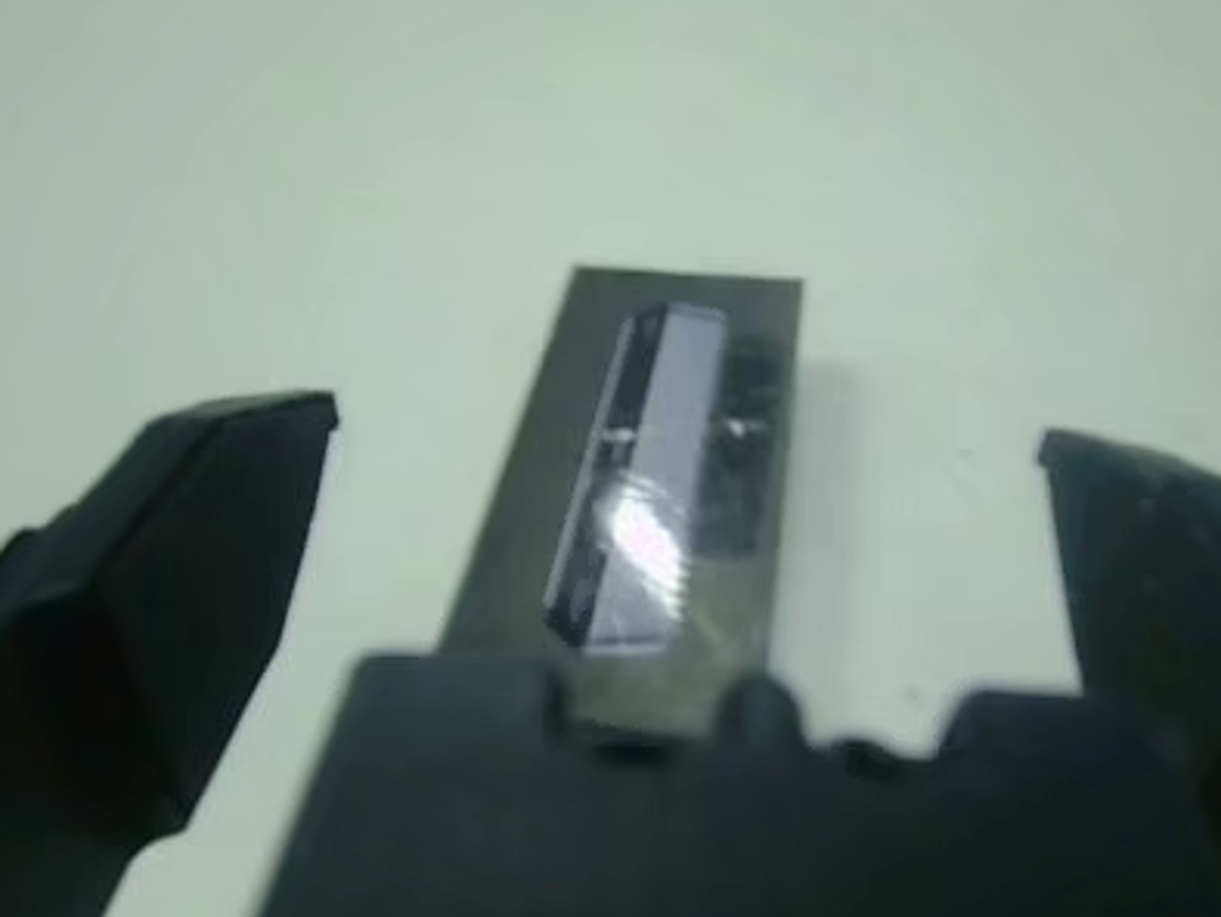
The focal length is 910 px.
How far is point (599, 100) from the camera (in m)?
0.31
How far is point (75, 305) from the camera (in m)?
0.25
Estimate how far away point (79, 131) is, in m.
0.31
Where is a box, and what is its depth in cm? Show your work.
Position in the image: (621, 568)
Edges: (496, 486), (779, 513)
Size in pixels = √((779 - 496)² + (513 - 486)²) = 284 px
Actual size ≈ 5.1 cm
Depth = focal length × actual size / size in pixels = 910 × 5.1 / 284 = 16.3 cm
